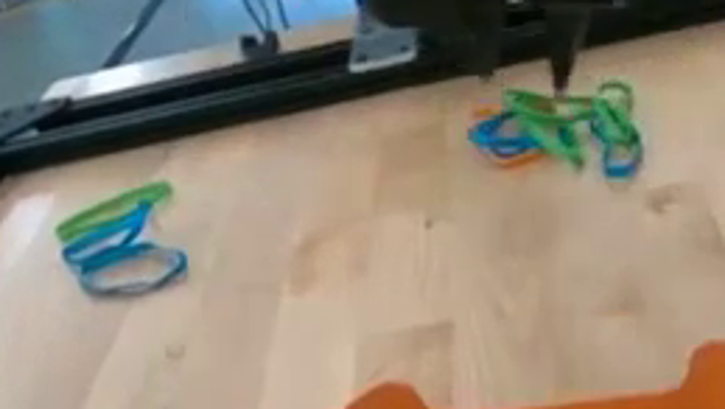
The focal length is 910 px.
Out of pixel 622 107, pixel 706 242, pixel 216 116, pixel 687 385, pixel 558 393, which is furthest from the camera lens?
pixel 216 116

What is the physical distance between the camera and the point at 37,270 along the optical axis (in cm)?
61.5

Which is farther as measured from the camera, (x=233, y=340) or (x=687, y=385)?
(x=233, y=340)

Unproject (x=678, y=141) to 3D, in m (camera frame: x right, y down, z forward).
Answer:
(0.185, -0.038, 0.517)

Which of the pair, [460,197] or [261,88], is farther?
[261,88]

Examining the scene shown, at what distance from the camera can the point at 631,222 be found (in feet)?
1.523

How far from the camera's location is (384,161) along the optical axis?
1.972 ft

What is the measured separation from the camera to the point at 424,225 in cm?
52.5

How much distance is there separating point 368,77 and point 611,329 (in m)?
0.345

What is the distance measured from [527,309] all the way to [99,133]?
422 millimetres

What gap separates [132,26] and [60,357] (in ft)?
11.921

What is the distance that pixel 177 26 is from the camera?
146.83 inches

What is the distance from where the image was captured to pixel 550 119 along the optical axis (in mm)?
572

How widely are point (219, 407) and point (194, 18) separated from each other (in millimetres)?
3466

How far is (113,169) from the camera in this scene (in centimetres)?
71.1

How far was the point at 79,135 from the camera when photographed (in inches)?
29.30

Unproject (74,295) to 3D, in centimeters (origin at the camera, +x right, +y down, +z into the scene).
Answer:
(-16.5, 5.5, 57.3)

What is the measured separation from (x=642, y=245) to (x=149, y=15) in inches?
151.37

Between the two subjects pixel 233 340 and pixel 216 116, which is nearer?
pixel 233 340

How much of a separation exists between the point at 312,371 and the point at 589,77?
30.1cm

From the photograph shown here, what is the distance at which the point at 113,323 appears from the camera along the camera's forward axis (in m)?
0.533

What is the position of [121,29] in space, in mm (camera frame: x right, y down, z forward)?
(-928, -682, 4017)

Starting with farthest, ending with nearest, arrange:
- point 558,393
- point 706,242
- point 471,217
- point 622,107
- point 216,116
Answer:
1. point 216,116
2. point 622,107
3. point 471,217
4. point 706,242
5. point 558,393
